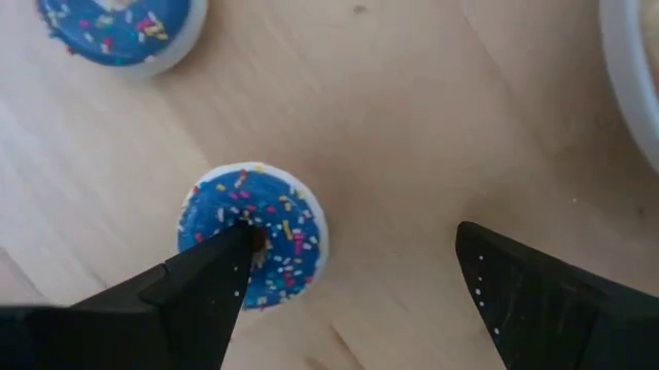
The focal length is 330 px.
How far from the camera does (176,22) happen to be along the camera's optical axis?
9.0 centimetres

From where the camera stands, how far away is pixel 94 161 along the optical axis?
0.117 meters

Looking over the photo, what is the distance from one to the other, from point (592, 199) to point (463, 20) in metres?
0.069

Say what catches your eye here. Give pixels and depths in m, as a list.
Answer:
- small blue donut [288,242]: 0.098 m

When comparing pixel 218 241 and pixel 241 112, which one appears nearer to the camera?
pixel 218 241

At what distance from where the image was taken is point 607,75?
3.80 inches

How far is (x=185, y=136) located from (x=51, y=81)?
5.0cm

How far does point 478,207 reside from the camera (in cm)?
10.7

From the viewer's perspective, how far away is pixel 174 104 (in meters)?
0.110

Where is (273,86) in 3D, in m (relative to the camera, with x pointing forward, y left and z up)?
(0.106, 0.017, 0.031)

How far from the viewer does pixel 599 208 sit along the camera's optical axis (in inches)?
4.06

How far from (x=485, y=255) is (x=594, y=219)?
45mm

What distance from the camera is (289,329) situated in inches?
4.79

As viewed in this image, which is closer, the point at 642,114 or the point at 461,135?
the point at 642,114

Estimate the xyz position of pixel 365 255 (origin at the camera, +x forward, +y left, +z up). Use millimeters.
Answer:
(114, -13, -24)

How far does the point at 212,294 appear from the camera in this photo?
7.5 cm

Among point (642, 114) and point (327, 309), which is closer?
point (642, 114)
